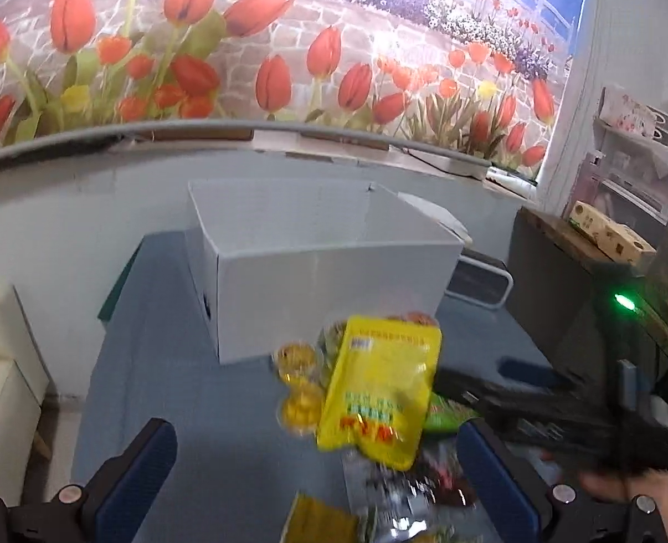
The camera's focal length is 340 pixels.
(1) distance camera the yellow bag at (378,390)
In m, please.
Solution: I'd say 0.263 metres.
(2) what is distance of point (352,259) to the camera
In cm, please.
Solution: 31.4 centimetres from the camera.
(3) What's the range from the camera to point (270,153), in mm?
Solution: The camera is 581 millimetres from point (270,153).
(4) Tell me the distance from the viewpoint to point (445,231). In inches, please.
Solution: It's 16.2 inches away.
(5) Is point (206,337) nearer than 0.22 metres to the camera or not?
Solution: nope
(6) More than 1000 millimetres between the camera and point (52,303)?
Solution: nope
